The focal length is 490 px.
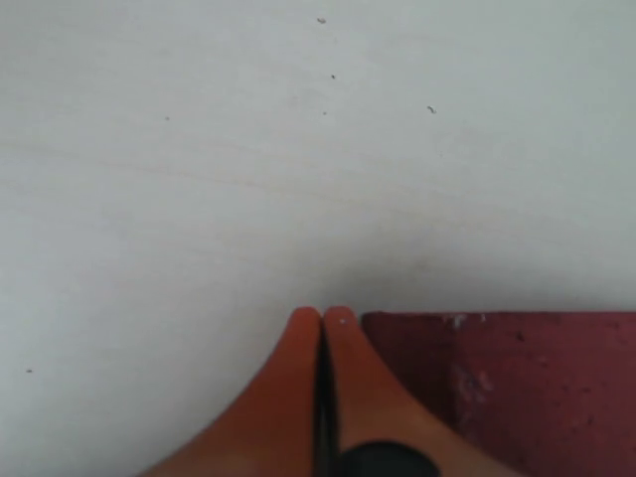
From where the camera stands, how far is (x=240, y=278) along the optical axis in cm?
13.4

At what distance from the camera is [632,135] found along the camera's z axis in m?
0.195

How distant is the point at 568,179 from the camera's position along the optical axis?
0.179 metres

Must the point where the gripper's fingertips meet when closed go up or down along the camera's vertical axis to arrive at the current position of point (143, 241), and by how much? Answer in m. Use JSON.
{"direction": "up", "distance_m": 0.025}

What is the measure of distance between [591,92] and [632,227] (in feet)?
0.177

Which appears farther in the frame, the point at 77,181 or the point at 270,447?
the point at 77,181

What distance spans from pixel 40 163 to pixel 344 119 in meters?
0.086

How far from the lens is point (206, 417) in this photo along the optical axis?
0.124 metres

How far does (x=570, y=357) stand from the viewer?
111 mm

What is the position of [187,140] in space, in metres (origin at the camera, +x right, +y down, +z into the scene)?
(-0.036, -0.021, 0.137)

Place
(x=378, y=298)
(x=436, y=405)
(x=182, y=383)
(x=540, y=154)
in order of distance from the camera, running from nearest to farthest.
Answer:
(x=436, y=405)
(x=182, y=383)
(x=378, y=298)
(x=540, y=154)

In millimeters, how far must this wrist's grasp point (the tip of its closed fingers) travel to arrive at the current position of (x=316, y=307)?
20

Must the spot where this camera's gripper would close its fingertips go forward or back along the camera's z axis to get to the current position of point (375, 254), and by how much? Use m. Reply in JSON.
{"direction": "forward", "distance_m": 0.029}

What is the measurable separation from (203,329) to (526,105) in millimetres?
138

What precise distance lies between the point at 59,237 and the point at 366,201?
3.34 inches

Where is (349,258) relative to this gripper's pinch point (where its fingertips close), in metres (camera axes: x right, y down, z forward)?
(0.008, -0.019, 0.026)

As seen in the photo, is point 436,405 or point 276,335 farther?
point 276,335

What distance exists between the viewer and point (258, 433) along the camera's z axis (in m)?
0.068

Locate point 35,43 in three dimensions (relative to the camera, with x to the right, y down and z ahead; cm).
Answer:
(-7.4, -4.6, 13.0)

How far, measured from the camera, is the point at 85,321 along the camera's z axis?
120 mm

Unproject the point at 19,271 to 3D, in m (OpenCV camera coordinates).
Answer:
(-0.071, 0.013, 0.118)

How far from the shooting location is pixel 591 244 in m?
0.176

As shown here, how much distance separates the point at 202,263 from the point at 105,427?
0.044m

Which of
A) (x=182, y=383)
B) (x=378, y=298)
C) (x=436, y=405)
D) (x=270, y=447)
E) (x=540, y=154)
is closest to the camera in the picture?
(x=270, y=447)

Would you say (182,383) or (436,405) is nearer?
(436,405)

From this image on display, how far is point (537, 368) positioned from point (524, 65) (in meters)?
0.122

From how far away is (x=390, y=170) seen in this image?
6.16 inches
